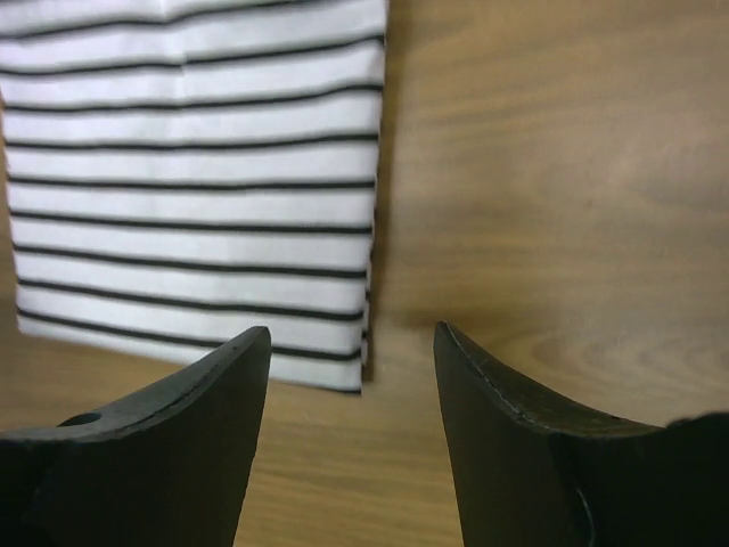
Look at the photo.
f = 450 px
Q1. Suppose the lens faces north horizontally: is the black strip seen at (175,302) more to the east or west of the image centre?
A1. west

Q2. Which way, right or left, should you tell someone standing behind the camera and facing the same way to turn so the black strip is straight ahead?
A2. left

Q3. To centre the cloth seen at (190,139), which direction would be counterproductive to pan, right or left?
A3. right

